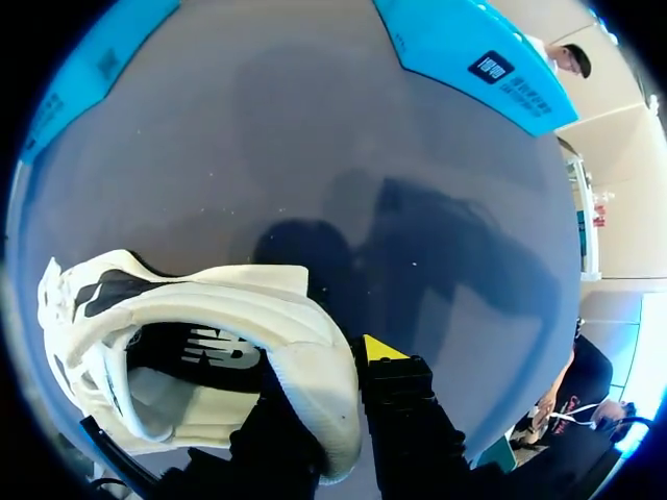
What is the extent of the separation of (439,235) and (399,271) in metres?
0.055

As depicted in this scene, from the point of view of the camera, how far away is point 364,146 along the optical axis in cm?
17.6

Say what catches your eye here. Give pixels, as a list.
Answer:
- shoe (261, 313)

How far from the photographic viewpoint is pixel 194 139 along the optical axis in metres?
0.132

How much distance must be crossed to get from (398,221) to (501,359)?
255 millimetres

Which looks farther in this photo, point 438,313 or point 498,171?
point 498,171

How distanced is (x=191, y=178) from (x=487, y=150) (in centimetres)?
33.8

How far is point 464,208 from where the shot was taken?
20.8cm

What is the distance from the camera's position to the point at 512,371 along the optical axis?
9.59 inches

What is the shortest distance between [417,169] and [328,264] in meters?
0.123

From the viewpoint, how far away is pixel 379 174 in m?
0.179

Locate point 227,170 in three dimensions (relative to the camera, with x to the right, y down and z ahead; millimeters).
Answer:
(-94, -67, 143)

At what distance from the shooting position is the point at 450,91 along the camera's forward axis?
218 millimetres

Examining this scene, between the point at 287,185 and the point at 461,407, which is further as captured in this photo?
the point at 461,407

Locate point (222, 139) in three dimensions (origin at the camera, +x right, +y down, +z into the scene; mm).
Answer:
(-104, -97, 140)

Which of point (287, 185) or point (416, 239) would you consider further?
point (416, 239)

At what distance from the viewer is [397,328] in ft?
0.592

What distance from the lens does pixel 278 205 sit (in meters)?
0.155
